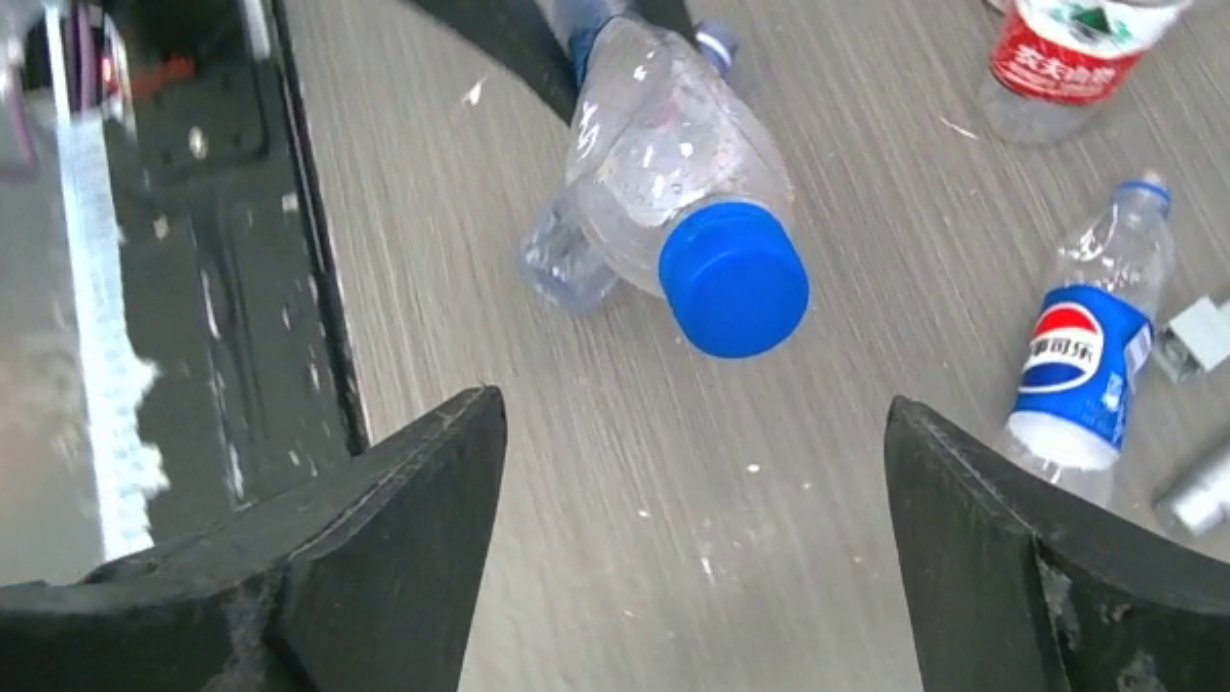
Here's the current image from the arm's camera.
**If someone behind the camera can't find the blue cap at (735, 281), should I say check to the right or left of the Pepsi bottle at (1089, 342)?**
left

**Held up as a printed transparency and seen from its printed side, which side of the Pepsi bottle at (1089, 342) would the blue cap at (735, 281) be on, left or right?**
left

